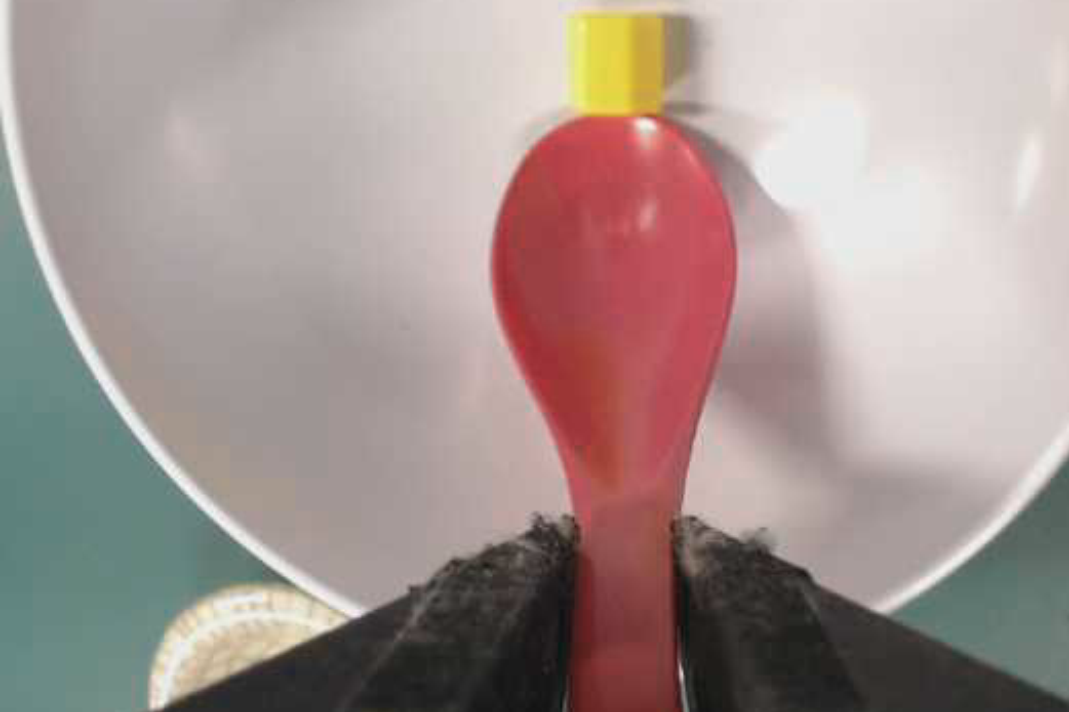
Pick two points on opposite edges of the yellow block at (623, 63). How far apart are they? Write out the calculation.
Real span: about 1.5 cm
Endpoints: (571, 63), (663, 63)
Apparent span = 663 - 571 = 92 px
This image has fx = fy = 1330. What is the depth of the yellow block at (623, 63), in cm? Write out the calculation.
Distance from the camera = focal length * real span / apparent span = 1330 * 1.5 / 92 = 21.7 cm
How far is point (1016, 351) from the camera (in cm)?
18.0
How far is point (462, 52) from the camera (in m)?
0.22
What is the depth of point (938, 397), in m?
0.19
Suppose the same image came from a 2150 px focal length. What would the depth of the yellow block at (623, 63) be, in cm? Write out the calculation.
Distance from the camera = focal length * real span / apparent span = 2150 * 1.5 / 92 = 35.1 cm
